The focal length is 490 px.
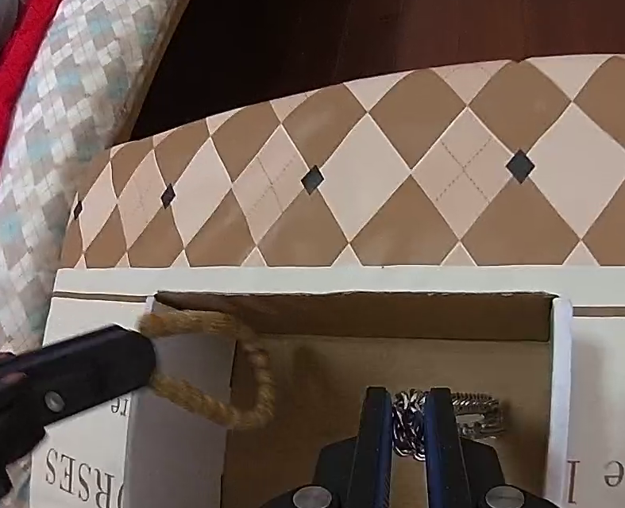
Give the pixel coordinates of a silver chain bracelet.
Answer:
(466, 413)

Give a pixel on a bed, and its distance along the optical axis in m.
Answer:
(109, 0), 0.546 m

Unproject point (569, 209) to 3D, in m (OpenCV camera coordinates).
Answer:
(0.124, -0.023, 0.215)

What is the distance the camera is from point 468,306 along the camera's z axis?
0.555 feet

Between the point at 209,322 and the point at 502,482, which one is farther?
the point at 209,322

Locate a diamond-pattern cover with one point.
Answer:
(490, 182)

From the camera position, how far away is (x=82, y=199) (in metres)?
0.409

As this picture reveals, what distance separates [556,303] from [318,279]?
14.5 centimetres

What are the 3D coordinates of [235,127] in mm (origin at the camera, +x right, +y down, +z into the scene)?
(-56, -89, 337)

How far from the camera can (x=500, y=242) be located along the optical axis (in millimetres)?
226

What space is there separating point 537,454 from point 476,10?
89.9 centimetres

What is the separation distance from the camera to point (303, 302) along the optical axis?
0.637ft

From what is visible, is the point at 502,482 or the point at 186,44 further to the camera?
the point at 186,44

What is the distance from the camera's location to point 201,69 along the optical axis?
1.153 meters

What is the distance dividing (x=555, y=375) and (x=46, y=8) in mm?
728

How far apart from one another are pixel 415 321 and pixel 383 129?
0.129 m

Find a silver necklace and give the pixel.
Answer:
(410, 425)

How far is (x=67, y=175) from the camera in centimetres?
47.3

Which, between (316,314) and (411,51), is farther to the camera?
(411,51)

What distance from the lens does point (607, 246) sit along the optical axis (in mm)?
201

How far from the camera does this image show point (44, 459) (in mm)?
335
